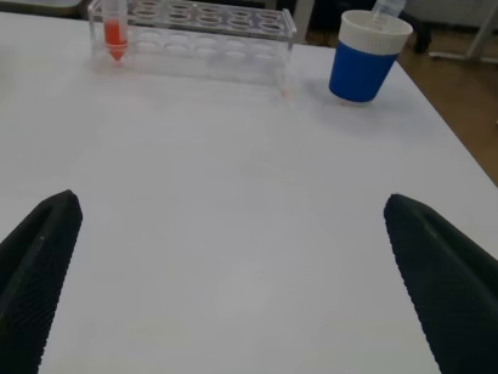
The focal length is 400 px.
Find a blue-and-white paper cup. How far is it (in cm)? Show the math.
Location: (369, 47)
Edges: (357, 103), (375, 30)
Span in pixels = sqrt((375 - 357)^2 + (103 - 30)^2) = 75 px
Real span ≈ 8.6 cm
Depth = focal length * real span / span in pixels = 400 * 8.6 / 75 = 45.9 cm
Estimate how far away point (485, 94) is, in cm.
234.6
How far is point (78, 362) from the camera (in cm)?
22.5
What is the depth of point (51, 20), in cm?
60.2
